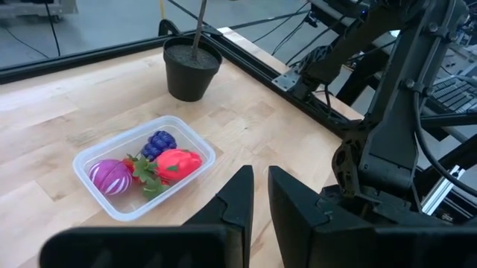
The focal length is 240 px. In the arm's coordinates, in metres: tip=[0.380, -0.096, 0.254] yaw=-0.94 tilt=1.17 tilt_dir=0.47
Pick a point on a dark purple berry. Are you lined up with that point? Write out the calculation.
Dark purple berry: pixel (158, 144)
Where the gripper would land if it went straight down: below the picture
Gap right in the picture ≈ -0.065 m
Gap up in the picture ≈ 0.194 m
Picture right, in the arm's axes = (cos(yaw), sin(yaw)) = (cos(-0.94), sin(-0.94)) = (0.590, -0.808)
Picture up, in the arm's axes = (-sin(yaw), cos(yaw)) = (0.808, 0.590)
Move = gap right * picture right + gap up * picture up = -0.065 * (0.590, -0.808) + 0.194 * (0.808, 0.590) = (0.118, 0.167) m
New position = tip + move = (0.380, -0.096) + (0.118, 0.167) = (0.498, 0.071) m
Distance to move = sqrt(0.118^2 + 0.167^2) = 0.204 m
Lined up (within 0.02 m)? 0.204 >= 0.02, so no
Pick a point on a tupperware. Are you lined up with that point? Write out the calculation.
Tupperware: pixel (83, 159)
Where the gripper would land if it went straight down: below the picture
Gap right in the picture ≈ -0.150 m
Gap up in the picture ≈ 0.137 m
Picture right, in the arm's axes = (cos(yaw), sin(yaw)) = (cos(-0.94), sin(-0.94)) = (0.590, -0.808)
Picture up, in the arm's axes = (-sin(yaw), cos(yaw)) = (0.808, 0.590)
Move = gap right * picture right + gap up * picture up = -0.150 * (0.590, -0.808) + 0.137 * (0.808, 0.590) = (0.022, 0.202) m
New position = tip + move = (0.380, -0.096) + (0.022, 0.202) = (0.402, 0.106) m
Distance to move = sqrt(0.022^2 + 0.202^2) = 0.203 m
Lined up (within 0.02 m)? 0.203 >= 0.02, so no
